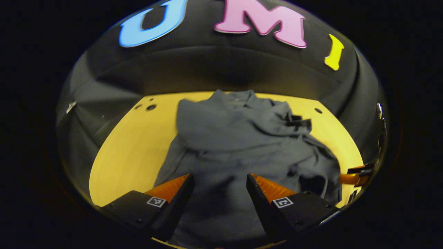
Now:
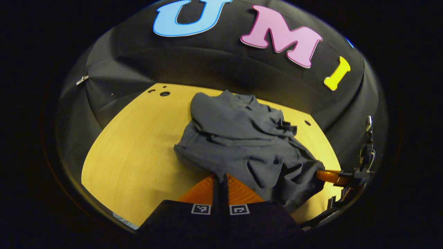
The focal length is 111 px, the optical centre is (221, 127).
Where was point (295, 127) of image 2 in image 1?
[308, 121]
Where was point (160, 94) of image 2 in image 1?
[147, 108]
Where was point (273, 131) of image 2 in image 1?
[282, 131]
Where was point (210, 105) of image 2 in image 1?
[196, 113]
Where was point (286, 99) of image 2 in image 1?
[289, 88]
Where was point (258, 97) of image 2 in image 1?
[257, 90]
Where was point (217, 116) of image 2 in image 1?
[206, 124]
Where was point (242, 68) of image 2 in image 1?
[228, 60]
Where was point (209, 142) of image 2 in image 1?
[200, 160]
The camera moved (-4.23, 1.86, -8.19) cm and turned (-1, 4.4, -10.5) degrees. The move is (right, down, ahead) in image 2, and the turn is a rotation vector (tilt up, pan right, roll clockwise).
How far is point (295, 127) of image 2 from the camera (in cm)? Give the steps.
In image 1: (308, 121)
Lens distortion: too large to triangulate
Depth by eye ≈ 32.7 cm
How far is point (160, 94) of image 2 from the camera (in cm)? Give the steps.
In image 1: (147, 108)
Lens distortion: too large to triangulate
Depth by eye ≈ 48.4 cm
